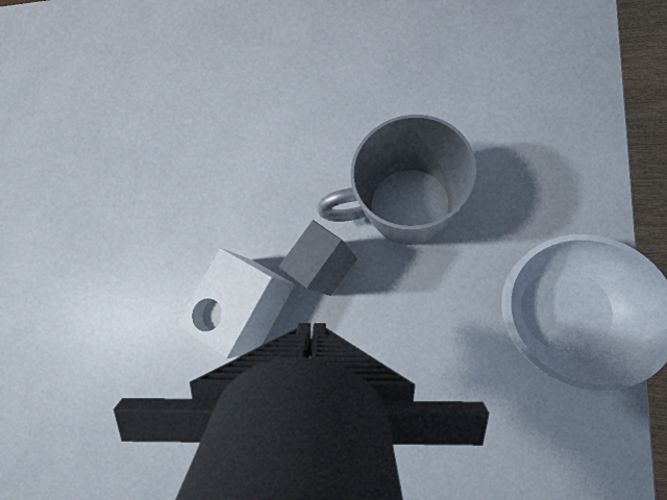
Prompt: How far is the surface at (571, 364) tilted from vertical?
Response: Approx. 43 deg.

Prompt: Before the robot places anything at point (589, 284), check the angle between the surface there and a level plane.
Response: Approx. 1 deg.

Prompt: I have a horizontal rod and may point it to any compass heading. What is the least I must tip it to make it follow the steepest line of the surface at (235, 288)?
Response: Approx. 0 deg.

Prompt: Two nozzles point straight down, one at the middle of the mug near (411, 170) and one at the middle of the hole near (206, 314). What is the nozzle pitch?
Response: Approx. 7 inches.

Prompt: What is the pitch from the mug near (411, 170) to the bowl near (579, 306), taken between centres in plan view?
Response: Approx. 5 inches.

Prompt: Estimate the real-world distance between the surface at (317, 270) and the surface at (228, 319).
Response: Approx. 3 inches.

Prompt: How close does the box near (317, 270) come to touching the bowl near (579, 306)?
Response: Approx. 4 inches.

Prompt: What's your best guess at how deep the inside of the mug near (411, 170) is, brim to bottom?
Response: Approx. 3 inches.

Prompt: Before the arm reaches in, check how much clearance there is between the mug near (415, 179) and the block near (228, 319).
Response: Approx. 2 inches.

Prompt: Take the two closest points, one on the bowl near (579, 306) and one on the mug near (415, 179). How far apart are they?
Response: Approx. 2 inches.

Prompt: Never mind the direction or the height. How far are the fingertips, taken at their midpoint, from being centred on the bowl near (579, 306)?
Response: Approx. 6 inches.

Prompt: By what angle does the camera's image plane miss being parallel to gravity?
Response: Approx. 74 deg.

